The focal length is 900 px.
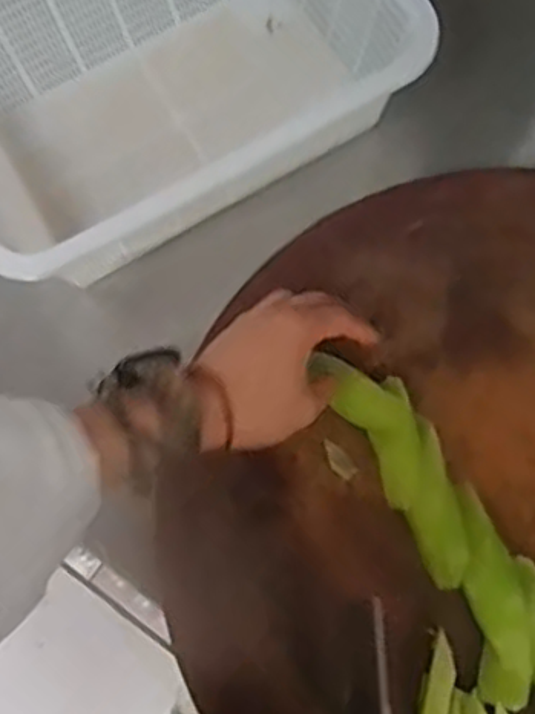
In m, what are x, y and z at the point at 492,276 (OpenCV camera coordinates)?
(0.159, -0.057, 0.634)

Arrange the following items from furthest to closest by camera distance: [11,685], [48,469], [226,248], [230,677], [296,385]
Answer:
1. [11,685]
2. [226,248]
3. [230,677]
4. [296,385]
5. [48,469]

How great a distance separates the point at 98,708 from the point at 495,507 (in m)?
1.044

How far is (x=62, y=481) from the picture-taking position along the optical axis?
0.448m

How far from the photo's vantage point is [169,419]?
1.609ft

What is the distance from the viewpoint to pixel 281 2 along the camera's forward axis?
79.2 cm

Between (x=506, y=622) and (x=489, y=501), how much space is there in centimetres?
7.8

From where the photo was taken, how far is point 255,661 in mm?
590

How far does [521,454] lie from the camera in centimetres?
60.6

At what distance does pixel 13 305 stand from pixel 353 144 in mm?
318

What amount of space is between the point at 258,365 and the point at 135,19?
404mm

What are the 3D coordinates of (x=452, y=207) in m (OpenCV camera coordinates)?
(0.134, -0.108, 0.642)

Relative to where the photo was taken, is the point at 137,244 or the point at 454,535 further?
the point at 137,244

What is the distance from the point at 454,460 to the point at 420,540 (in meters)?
0.067

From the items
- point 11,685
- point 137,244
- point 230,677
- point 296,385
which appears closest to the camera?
point 296,385

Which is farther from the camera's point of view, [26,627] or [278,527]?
[26,627]

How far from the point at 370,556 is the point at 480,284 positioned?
20.3cm

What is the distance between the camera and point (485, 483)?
601mm

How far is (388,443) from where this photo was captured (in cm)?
58.6

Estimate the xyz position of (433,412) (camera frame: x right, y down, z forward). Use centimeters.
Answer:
(11.3, 3.8, 61.5)

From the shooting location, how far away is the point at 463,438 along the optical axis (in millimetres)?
610

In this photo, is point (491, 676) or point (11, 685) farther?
point (11, 685)

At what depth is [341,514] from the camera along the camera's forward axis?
0.598m
